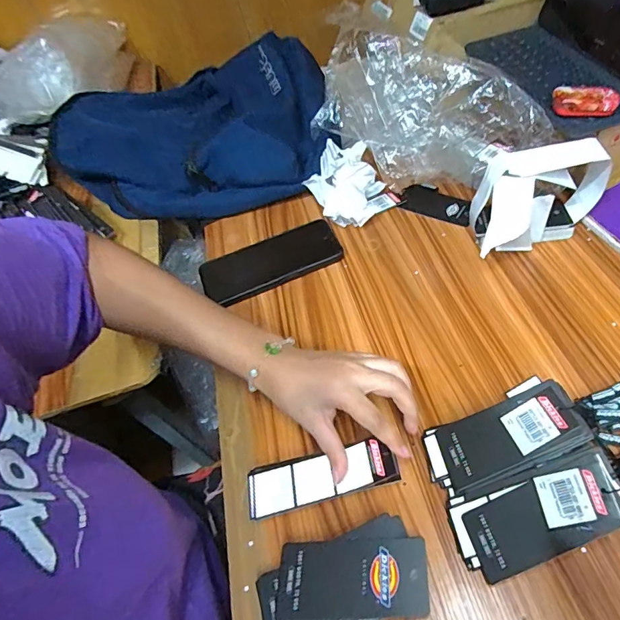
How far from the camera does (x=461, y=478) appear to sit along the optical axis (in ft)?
1.086

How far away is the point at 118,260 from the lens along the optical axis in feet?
1.330

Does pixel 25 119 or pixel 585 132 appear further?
pixel 25 119

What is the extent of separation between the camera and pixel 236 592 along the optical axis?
1.125 feet

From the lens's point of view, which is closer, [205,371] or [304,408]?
[304,408]

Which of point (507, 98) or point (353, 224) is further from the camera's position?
point (353, 224)

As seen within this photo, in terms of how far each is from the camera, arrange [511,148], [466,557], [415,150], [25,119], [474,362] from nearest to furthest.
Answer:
[466,557] → [474,362] → [511,148] → [415,150] → [25,119]

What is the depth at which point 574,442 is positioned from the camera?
0.295 meters

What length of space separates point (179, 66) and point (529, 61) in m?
1.187

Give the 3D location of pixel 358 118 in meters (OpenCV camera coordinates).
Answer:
(0.067, -0.250, 0.557)

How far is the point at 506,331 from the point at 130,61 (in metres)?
1.002

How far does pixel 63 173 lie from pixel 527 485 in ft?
2.558

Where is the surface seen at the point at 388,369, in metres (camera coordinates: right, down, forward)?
(0.068, 0.050, 0.355)

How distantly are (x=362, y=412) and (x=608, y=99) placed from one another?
0.427 m

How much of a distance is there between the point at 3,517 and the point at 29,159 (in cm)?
66.8

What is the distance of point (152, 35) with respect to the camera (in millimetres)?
1289

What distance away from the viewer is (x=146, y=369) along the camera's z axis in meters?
0.500

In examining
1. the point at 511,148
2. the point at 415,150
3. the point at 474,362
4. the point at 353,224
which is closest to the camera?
the point at 474,362

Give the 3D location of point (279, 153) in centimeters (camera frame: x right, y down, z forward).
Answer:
(-3.7, -22.0, 62.3)

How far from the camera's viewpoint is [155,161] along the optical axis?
0.671 m

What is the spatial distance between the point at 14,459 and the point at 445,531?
28.0 cm

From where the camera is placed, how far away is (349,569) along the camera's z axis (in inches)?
12.50

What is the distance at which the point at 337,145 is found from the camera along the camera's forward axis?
613 mm
